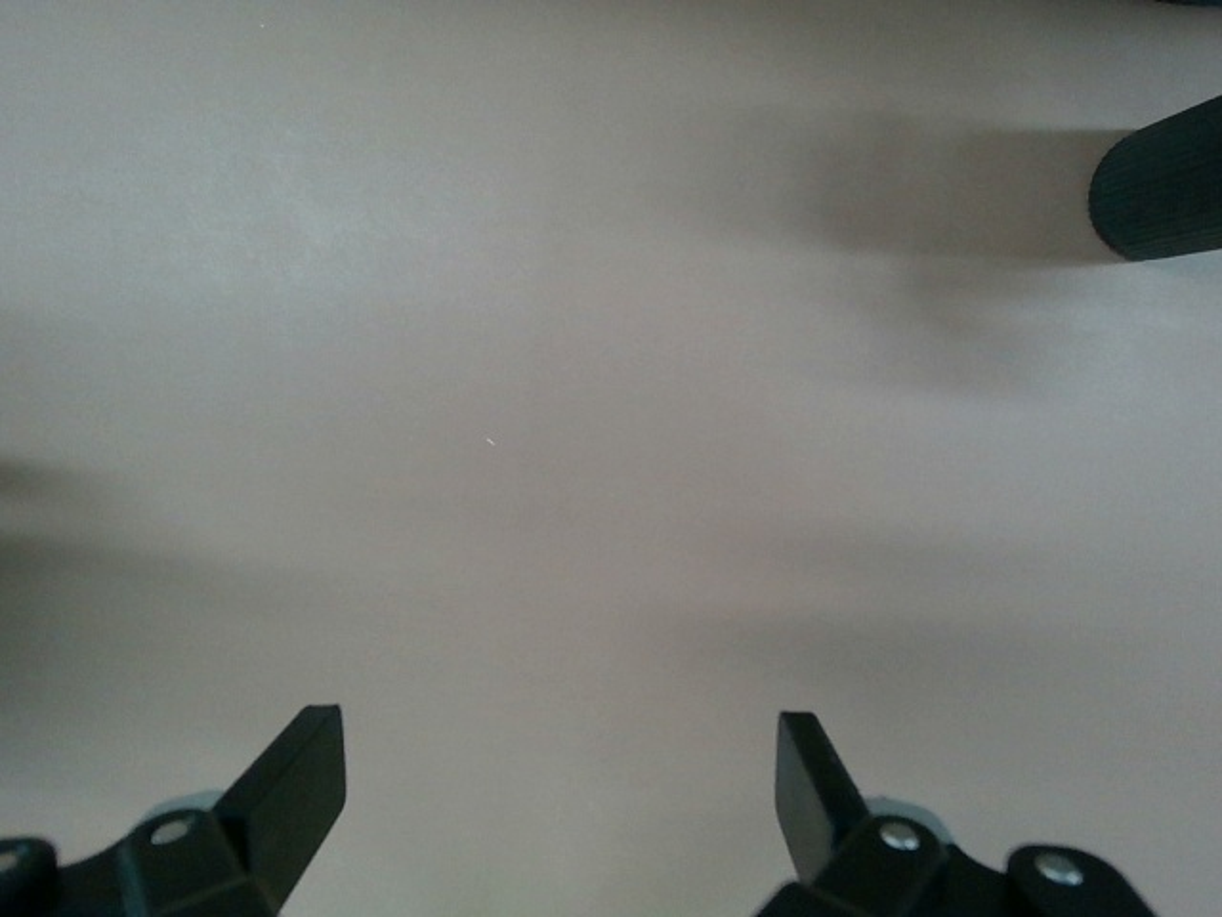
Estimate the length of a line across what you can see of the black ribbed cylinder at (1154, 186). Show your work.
Actual size ≈ 8.9 cm
Opposite edges: (1154, 123), (1154, 258)
Apparent size = 258 - 123 = 135 px
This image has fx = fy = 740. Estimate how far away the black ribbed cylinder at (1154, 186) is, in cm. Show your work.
Distance = focal length · actual size / apparent size = 740 · 8.9 / 135 = 48.8 cm
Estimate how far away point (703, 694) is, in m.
0.599
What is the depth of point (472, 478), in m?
0.567
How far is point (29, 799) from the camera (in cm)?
60.5
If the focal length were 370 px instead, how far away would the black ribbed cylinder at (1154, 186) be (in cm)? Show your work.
Distance = focal length · actual size / apparent size = 370 · 8.9 / 135 = 24.4 cm
